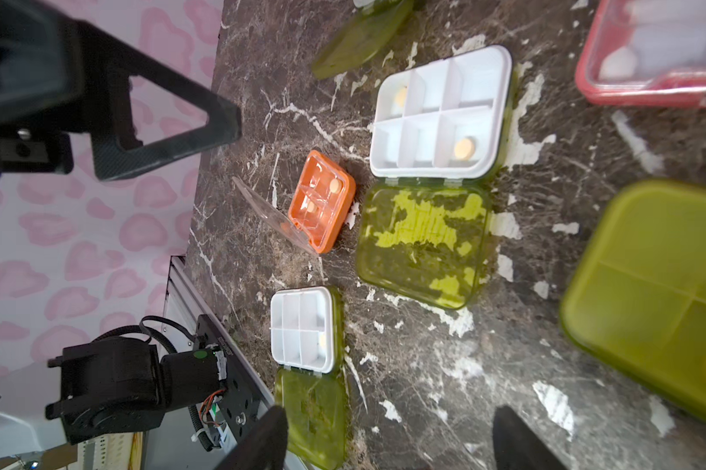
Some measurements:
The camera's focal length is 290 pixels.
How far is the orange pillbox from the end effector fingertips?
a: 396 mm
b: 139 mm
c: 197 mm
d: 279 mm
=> c
